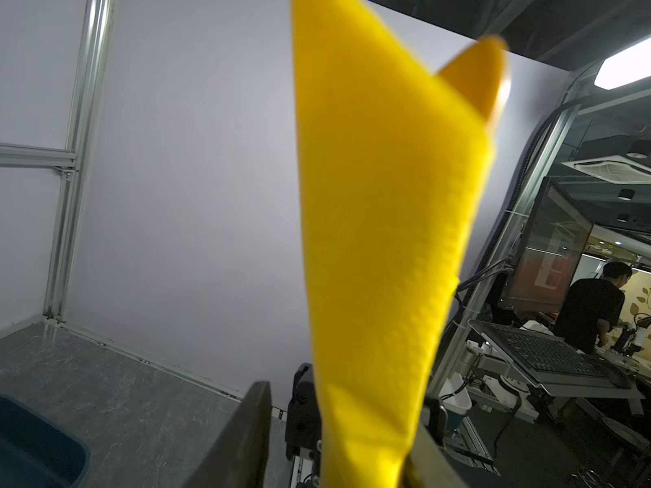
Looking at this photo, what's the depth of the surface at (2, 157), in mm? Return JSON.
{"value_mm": 507}
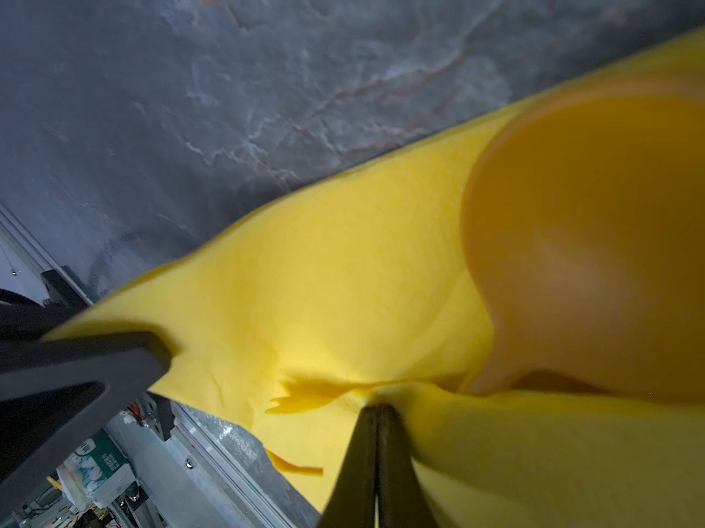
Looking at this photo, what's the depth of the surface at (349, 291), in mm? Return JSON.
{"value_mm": 81}
